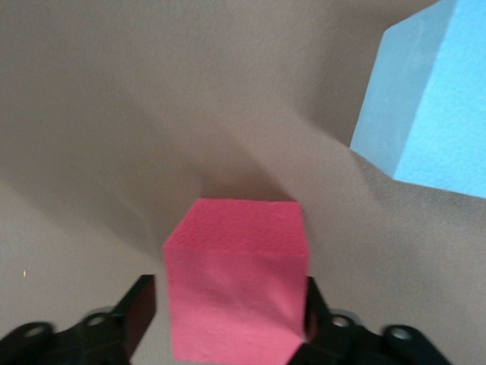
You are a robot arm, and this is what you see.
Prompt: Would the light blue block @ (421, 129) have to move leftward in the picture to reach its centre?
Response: yes

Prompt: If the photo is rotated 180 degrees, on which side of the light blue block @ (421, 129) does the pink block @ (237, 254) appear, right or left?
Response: right

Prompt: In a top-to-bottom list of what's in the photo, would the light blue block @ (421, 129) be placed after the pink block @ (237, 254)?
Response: no

